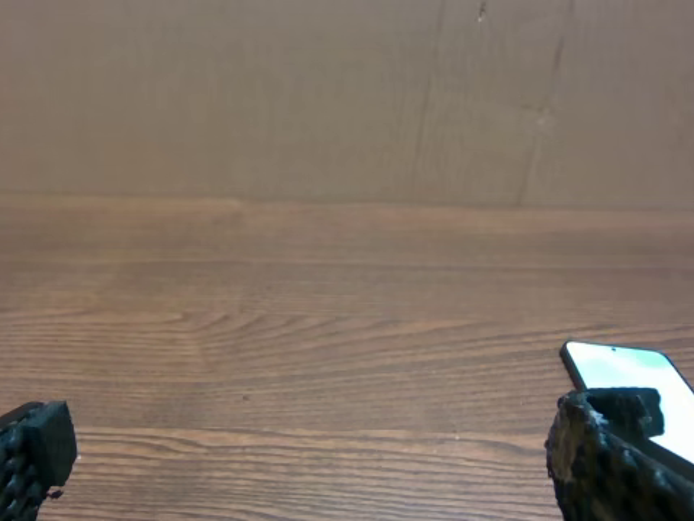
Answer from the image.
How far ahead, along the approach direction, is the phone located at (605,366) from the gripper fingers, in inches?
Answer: 8.1 inches.
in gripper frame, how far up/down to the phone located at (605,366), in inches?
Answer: Down 5.9 inches.
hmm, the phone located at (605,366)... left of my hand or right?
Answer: Right.
